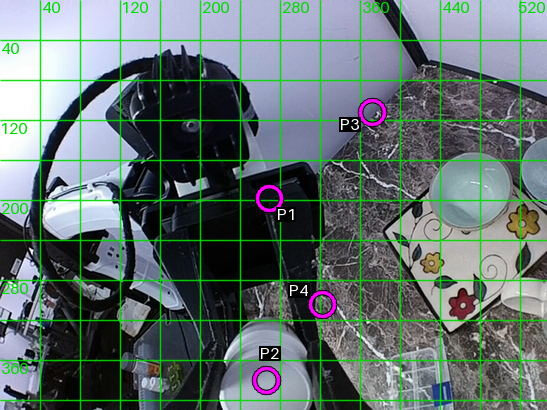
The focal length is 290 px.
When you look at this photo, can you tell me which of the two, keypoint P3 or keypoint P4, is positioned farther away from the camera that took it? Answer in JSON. {"answer": "keypoint P3"}
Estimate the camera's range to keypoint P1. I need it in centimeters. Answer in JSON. {"answer_cm": 14.2}
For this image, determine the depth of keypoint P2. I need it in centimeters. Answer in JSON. {"answer_cm": 7.8}
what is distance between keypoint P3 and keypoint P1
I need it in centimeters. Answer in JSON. {"answer_cm": 65.4}
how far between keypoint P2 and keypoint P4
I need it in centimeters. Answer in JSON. {"answer_cm": 43.1}
